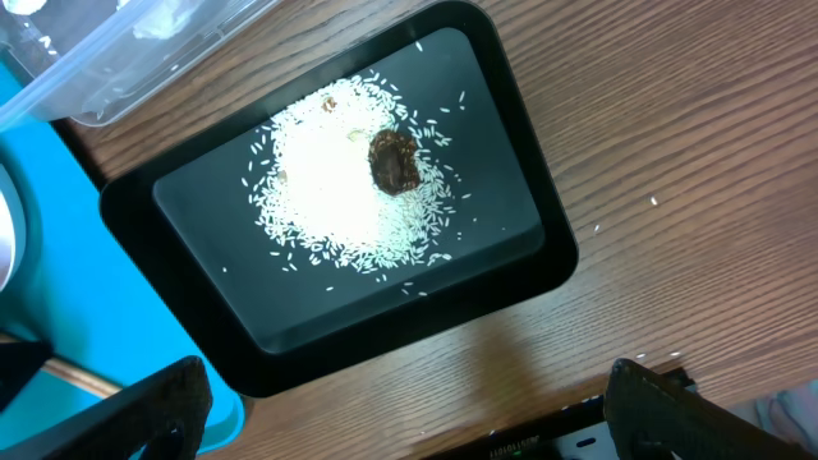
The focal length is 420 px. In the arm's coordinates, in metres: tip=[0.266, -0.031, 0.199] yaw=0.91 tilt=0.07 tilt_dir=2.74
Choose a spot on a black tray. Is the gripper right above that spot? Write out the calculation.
Black tray: at (274, 345)
Going straight down, the gripper lands at: (412, 176)
Gap right in the image ~ -0.115 m
Gap up in the image ~ -0.149 m
Image right, in the arm's axes = (cos(yaw), sin(yaw)) = (cos(0.91), sin(0.91)) = (0.614, 0.790)
Image up, in the arm's axes = (-sin(yaw), cos(yaw)) = (-0.790, 0.614)
Move = gap right * image right + gap up * image up = -0.115 * (0.614, 0.790) + (-0.149) * (-0.790, 0.614) = (0.047, -0.182) m
Goal = tip + move = (0.266, -0.031) + (0.047, -0.182) = (0.313, -0.213) m
Distance to move = sqrt(0.047**2 + (-0.182)**2) = 0.188 m
Lined up (within 0.02 m)? 0.188 >= 0.02, so no
